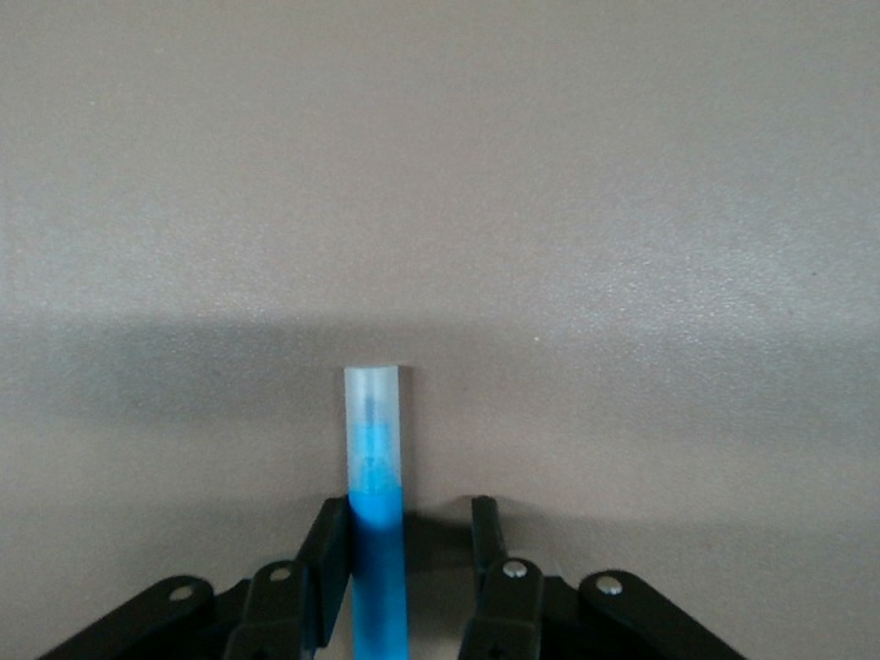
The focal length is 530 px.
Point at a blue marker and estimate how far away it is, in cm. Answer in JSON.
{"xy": [371, 385], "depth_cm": 14.4}
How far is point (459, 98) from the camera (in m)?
0.154
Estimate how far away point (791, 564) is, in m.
0.150
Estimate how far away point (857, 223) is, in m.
0.148
